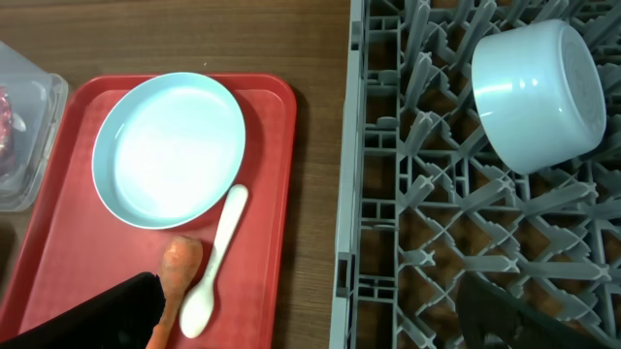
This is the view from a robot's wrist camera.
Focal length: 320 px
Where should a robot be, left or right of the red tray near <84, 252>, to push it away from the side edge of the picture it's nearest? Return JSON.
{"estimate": "left"}

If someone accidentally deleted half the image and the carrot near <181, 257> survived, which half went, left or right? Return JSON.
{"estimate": "right"}

